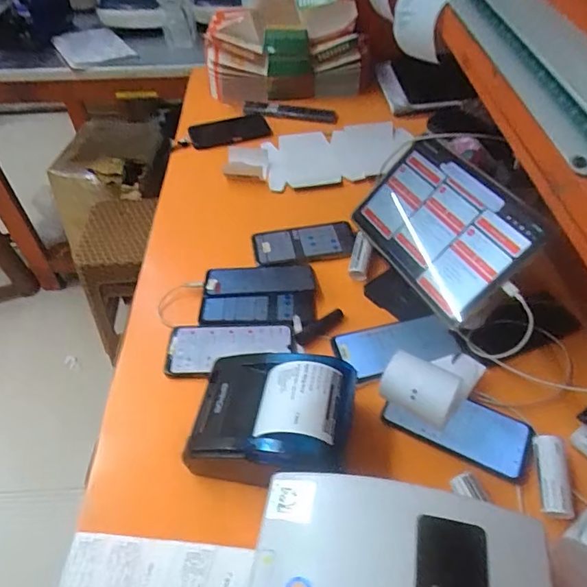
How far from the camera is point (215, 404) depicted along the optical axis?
1.645 feet

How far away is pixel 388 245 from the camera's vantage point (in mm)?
677

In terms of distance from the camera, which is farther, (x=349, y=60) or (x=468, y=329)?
(x=349, y=60)

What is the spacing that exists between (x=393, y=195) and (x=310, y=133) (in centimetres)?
35.8

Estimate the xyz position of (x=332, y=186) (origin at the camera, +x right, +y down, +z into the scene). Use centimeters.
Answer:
(7.5, -20.4, 88.9)

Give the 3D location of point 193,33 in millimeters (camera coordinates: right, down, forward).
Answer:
(-281, -727, 1300)

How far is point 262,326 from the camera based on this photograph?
2.132 ft

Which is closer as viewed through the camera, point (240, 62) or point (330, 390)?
point (330, 390)

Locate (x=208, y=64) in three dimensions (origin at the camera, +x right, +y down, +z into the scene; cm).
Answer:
(-19.3, -52.3, 106.0)

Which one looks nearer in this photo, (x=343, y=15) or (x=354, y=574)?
(x=354, y=574)

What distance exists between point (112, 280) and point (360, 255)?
0.797m

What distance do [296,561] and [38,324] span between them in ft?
5.708

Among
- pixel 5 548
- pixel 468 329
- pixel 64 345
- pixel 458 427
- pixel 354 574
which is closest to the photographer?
pixel 354 574

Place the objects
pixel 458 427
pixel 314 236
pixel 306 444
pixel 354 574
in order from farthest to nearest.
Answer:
pixel 314 236
pixel 458 427
pixel 306 444
pixel 354 574

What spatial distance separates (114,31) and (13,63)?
294 mm

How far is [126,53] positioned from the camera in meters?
1.212

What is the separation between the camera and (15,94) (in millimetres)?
1273

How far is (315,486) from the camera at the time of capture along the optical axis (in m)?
0.371

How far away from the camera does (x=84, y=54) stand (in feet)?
3.980

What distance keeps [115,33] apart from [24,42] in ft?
0.784

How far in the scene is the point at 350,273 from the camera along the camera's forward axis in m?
0.708

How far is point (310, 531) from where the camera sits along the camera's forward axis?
0.349 m

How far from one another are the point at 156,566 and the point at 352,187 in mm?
682
